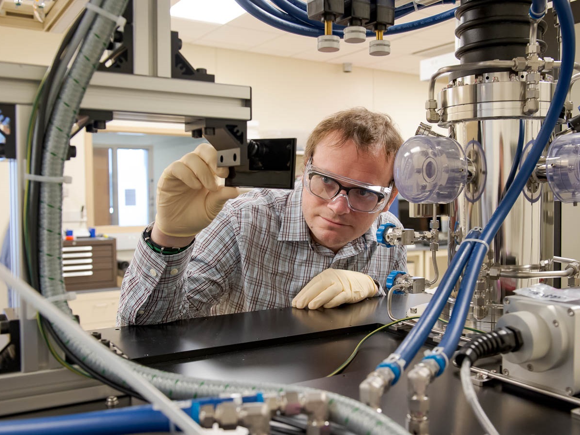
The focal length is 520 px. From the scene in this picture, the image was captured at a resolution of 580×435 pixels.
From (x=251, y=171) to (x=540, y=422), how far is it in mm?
449

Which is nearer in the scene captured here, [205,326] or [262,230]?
[205,326]

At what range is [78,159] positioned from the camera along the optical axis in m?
4.18

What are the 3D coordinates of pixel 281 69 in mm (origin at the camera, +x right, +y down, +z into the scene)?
(-85, -1454, 5164)

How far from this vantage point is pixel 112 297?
3.79 metres

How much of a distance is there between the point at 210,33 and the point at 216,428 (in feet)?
14.4

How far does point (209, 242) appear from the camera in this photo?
1625mm

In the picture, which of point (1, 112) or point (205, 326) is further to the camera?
point (205, 326)

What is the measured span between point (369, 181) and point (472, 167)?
74 centimetres

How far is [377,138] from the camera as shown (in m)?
1.48

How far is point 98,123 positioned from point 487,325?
0.56 meters

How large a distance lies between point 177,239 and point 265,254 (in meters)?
0.52

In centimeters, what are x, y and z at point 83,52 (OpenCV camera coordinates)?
(-19, -15, 49)

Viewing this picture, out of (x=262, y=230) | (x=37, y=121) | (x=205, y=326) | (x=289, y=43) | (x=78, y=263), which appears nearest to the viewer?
(x=37, y=121)

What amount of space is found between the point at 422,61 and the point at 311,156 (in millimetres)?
3715

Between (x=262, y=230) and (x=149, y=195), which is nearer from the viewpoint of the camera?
(x=262, y=230)

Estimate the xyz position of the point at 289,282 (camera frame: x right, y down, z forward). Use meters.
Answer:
(0.00, 0.21, 1.67)

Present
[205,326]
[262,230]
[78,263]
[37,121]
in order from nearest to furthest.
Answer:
[37,121] < [205,326] < [262,230] < [78,263]

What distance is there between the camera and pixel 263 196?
5.84 ft

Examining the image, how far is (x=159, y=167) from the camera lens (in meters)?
5.06

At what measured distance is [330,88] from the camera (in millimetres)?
5445

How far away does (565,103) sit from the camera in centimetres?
72

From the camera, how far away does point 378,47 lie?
0.74 metres
